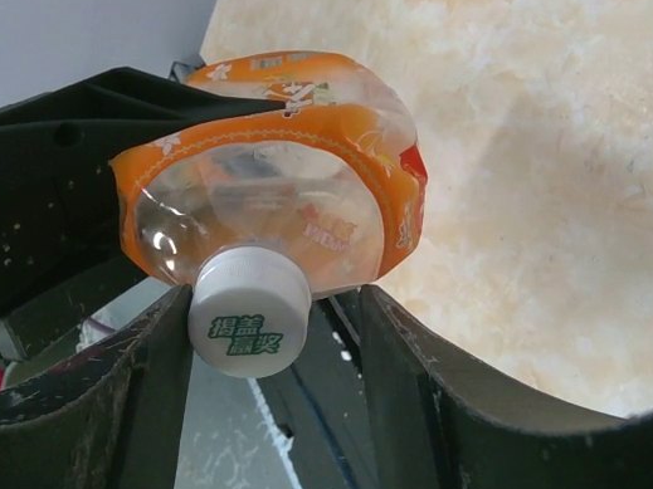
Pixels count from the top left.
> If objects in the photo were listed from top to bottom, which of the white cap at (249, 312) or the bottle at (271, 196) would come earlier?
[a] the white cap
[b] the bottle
[b]
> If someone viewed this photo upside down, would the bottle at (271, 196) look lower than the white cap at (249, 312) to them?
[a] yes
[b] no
[a]
